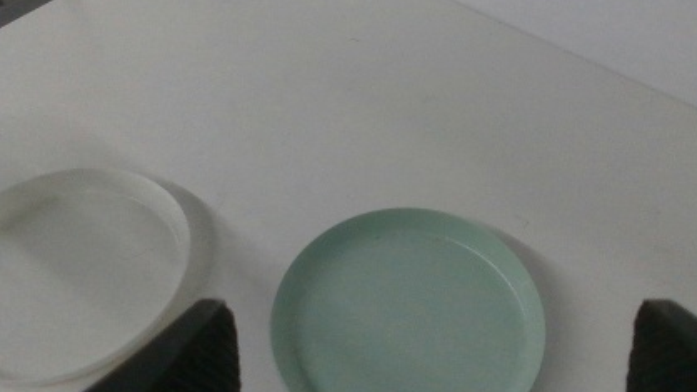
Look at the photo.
[INFO] the green bowl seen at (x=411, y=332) distance (gripper tips): 15.7 inches
